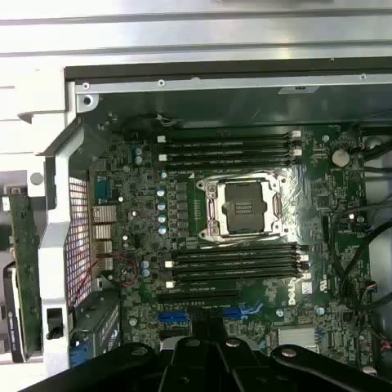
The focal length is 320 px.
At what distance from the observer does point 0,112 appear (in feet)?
1.227

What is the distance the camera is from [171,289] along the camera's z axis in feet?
1.163

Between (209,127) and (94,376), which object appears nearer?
(94,376)

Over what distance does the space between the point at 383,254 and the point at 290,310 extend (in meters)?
0.128

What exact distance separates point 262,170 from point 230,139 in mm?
50

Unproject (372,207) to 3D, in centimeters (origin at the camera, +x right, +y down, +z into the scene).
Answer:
(18.9, 1.2, 34.6)

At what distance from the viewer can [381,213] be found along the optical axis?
36.9 cm

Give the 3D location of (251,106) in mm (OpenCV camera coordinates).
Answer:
(48, -78, 280)

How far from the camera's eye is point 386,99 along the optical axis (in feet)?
0.887

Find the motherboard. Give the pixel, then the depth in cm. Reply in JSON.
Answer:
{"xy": [313, 269], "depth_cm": 36.3}

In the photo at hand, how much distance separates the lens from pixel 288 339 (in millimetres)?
352

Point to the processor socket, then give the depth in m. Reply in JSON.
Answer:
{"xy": [243, 209], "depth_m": 0.359}

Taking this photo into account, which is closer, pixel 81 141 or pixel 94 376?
pixel 94 376

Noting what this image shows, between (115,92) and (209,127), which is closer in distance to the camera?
(115,92)

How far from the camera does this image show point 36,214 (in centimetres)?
35.4

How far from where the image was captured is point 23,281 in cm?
29.7

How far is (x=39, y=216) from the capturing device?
35.7cm

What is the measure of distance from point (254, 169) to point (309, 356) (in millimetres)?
277

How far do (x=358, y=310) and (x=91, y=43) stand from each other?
1.441ft
